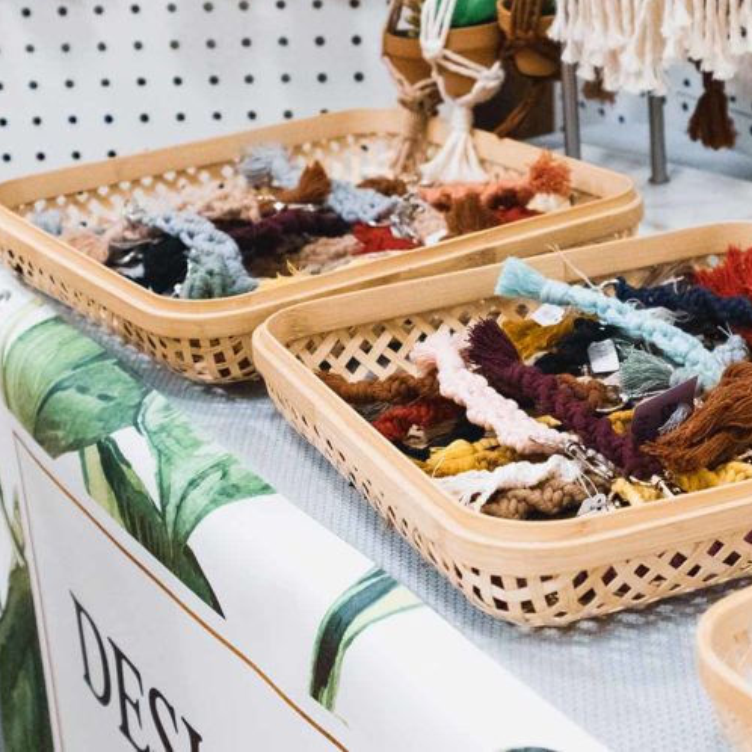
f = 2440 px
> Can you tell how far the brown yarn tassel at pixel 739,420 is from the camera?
116 cm
